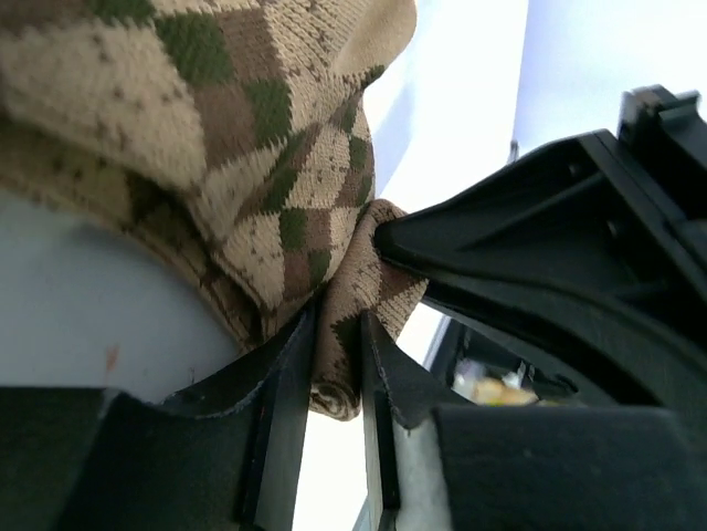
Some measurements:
- How far does the camera sit from the surface at (590, 328)? Reply in plain English.
- 11.2 centimetres from the camera.
- Give me the range from the camera to the surface at (679, 385). Reply in plain English.
- 9.3 centimetres from the camera.
- Hey, which is nearer the camera, the surface at (542, 283) or the surface at (162, 251)? Reply in plain English.
- Looks like the surface at (162, 251).
- What's the range from the camera to the surface at (453, 269)? Reply in plain English.
- Roughly 14.1 centimetres.
- From the camera's viewpoint, is the surface at (697, 245) closer in than the surface at (526, 352)? Reply YES or NO.
- YES
- how far between the surface at (526, 352) and the surface at (453, 269)
Reply in plain English.
- Somewhere around 3.8 centimetres.
